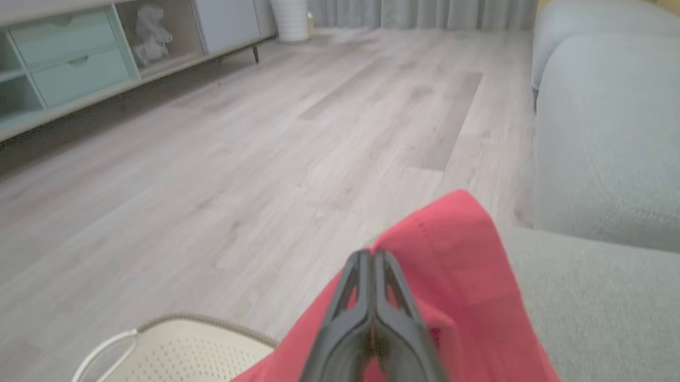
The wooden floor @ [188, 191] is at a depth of 126.1 centimeters.
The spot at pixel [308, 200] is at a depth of 114.8 centimeters.
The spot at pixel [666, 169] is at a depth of 45.8 centimeters.
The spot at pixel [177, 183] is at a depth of 131.4 centimeters.
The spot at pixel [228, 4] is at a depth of 234.8 centimeters.
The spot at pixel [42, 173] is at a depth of 148.4 centimeters.
